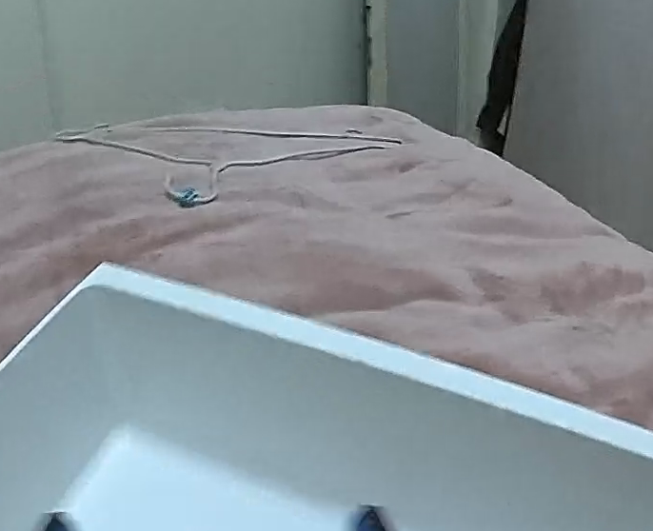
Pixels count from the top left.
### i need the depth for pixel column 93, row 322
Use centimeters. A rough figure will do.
25 cm

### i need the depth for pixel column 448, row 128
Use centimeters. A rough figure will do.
181 cm

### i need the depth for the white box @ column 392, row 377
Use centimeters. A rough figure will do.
22 cm

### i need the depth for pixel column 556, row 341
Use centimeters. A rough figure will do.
39 cm

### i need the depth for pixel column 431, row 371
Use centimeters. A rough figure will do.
22 cm

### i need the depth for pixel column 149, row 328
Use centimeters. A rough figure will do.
25 cm

